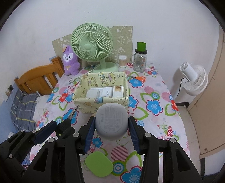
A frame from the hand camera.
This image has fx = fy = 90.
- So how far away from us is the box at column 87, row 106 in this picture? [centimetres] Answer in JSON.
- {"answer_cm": 30.9}
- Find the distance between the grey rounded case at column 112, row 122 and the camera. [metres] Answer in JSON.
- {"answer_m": 0.106}
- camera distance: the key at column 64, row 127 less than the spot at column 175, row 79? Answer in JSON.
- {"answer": true}
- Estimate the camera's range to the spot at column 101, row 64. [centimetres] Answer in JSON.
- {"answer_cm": 51.7}
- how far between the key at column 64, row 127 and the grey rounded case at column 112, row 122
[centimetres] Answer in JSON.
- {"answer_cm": 8.5}
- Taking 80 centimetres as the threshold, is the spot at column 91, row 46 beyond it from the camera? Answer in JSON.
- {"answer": false}
